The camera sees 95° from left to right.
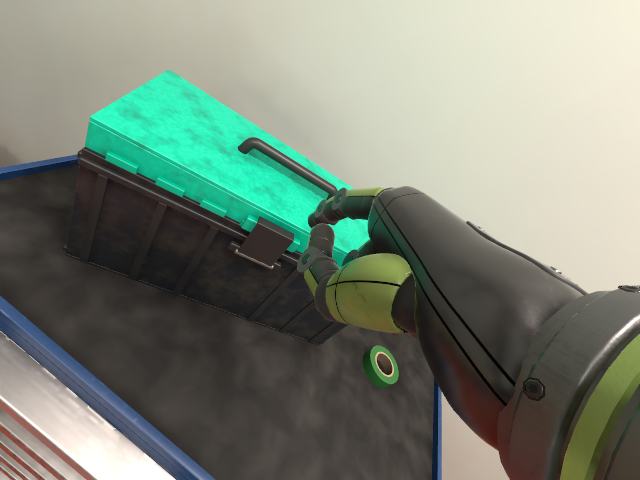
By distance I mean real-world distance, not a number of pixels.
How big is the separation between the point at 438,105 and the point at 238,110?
38.1cm

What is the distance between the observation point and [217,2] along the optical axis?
20.45 inches

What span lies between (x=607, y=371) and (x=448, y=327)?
0.099 feet

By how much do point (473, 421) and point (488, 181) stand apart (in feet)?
1.664

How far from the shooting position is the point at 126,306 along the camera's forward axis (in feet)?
1.058

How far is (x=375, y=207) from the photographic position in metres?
0.134

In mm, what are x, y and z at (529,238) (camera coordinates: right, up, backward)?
(364, 3, -507)

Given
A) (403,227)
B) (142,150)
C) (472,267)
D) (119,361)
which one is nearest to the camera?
(472,267)

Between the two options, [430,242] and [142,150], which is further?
[142,150]

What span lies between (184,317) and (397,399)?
1.164 feet

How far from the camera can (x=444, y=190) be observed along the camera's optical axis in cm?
52.2

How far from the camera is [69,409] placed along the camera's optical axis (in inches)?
10.62

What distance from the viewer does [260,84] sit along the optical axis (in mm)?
555

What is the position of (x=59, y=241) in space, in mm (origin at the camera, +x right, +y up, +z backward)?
(-289, -2, -323)

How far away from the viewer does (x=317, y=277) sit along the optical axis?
0.145 meters

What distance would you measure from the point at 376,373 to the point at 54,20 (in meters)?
1.002

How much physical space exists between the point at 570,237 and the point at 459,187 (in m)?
0.195

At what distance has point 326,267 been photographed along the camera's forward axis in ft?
0.485

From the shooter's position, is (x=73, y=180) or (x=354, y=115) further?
(x=354, y=115)

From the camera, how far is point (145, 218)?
28.3 cm

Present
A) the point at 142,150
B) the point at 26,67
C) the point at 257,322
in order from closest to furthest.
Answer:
the point at 142,150
the point at 257,322
the point at 26,67

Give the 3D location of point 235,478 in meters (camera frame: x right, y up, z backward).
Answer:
(-0.082, -0.233, -0.284)

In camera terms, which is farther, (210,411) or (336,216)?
(210,411)
